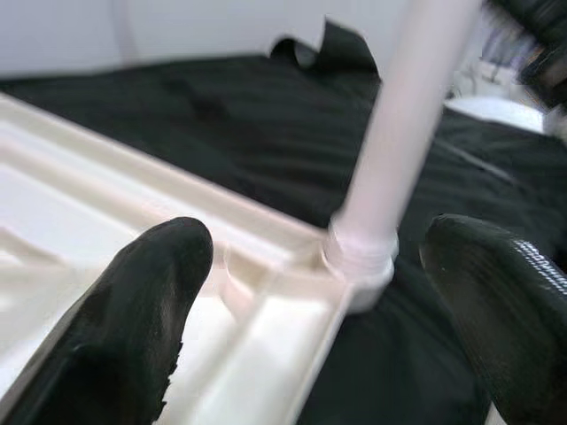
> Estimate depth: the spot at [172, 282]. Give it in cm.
7.4 centimeters, roughly.
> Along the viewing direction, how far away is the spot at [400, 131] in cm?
I'd estimate 19.9 centimeters.
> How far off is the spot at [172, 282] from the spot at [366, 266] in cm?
approx 18.7 centimeters
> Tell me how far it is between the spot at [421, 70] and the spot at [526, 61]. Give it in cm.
Straight line: 5.5 centimeters.
